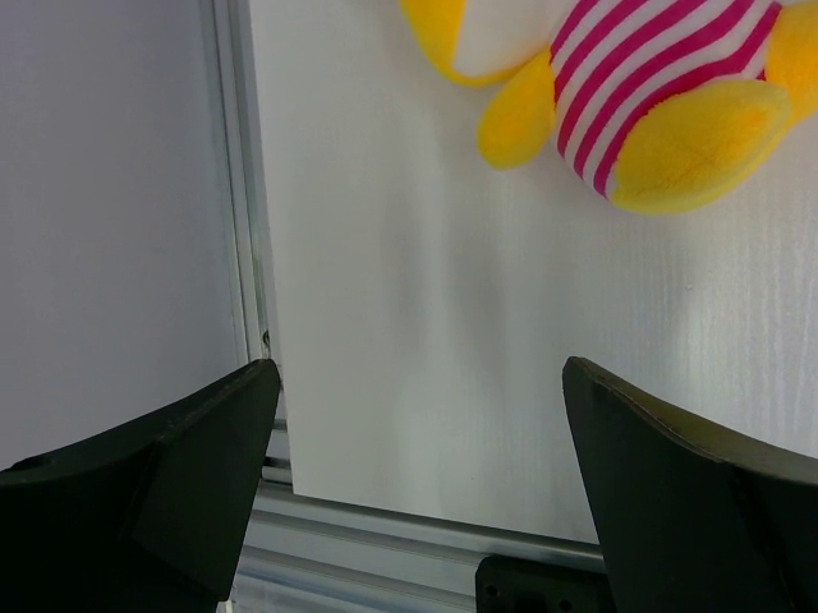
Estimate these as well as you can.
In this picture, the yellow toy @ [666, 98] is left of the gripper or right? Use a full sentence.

Relative to the end effector, the yellow toy @ [666, 98] falls on the right.

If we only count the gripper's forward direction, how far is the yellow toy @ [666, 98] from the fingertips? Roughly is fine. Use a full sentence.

The gripper's remaining advance to be level with the yellow toy @ [666, 98] is 7 cm.

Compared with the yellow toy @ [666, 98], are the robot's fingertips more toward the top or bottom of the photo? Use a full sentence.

The robot's fingertips are nearer the bottom of the photo than the yellow toy @ [666, 98].

